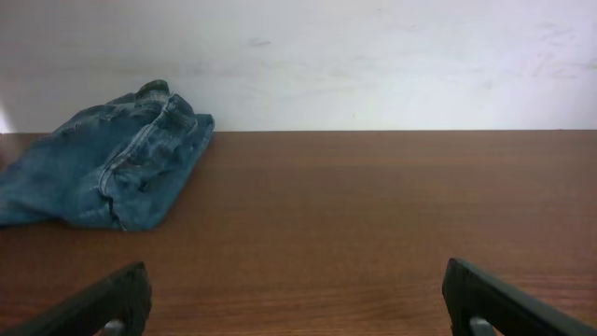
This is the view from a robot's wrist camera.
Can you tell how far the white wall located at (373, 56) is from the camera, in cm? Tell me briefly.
57.0 cm or so.
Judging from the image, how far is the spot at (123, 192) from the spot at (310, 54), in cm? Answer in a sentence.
I'd say 39.7 cm.
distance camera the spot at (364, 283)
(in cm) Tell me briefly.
About 29.8 cm from the camera.
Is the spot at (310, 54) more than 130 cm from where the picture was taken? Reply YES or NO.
NO
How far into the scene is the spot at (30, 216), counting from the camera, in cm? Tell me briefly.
Looks like 34.7 cm.
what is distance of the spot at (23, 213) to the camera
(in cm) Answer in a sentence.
The depth is 34.4 cm.
